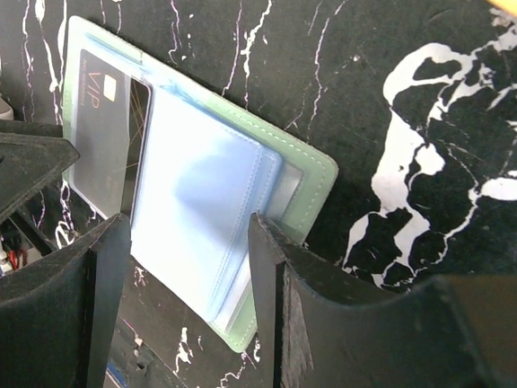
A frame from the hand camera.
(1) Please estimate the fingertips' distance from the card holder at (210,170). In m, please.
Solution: About 0.025 metres.
